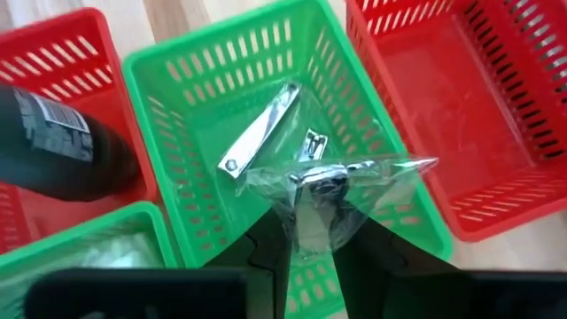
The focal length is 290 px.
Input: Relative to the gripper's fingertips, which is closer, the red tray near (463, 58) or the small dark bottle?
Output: The small dark bottle.
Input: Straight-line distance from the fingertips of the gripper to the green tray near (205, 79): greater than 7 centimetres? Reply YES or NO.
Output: YES.
